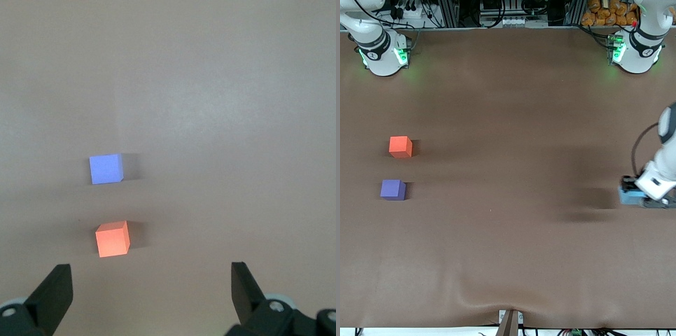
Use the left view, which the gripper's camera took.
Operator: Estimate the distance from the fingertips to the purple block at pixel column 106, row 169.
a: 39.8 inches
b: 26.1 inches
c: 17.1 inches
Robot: c
